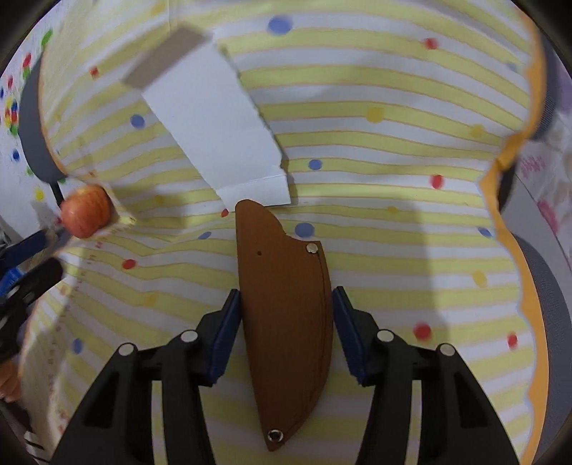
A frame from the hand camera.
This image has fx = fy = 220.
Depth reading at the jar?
No jar in view

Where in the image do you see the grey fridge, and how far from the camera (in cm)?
Can't see any grey fridge

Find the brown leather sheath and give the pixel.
(282, 258)

